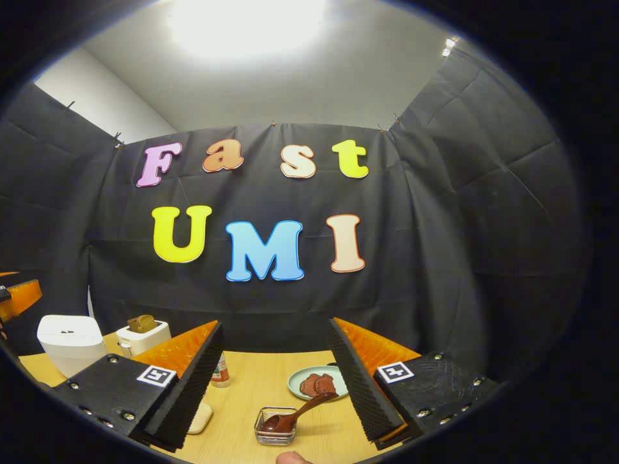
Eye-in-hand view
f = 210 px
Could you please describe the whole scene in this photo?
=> A two-jawed gripper with black and orange parts reaches over a light wooden table that holds a plate of brown food, a small clear dish with a brown spoon, a toaster and a few other items. Behind the table hangs a dark cloth backdrop decorated with large colourful letters. A bright light shines from the ceiling above.
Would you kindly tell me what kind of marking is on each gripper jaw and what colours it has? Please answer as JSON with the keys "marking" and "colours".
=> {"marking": "square fiducial-style tag", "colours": ["black", "white"]}
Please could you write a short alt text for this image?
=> A wide-angle view from a gripper facing a tabletop and a dark curtain with colourful lettering.
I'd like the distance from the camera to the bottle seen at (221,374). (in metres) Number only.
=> 0.404
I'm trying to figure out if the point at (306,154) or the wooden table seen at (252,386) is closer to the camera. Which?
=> wooden table seen at (252,386)
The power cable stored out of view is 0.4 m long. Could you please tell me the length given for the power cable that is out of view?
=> The power cable is stated to be 0.4 m long.
